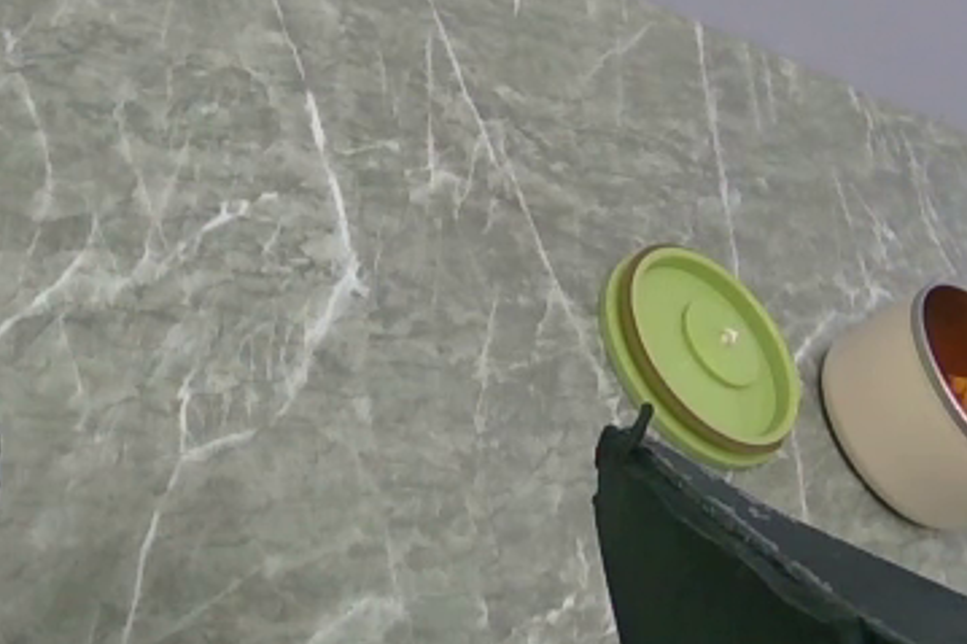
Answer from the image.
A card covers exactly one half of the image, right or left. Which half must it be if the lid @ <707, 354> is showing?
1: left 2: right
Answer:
1
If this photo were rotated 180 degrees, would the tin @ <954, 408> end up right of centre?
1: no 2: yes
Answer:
1
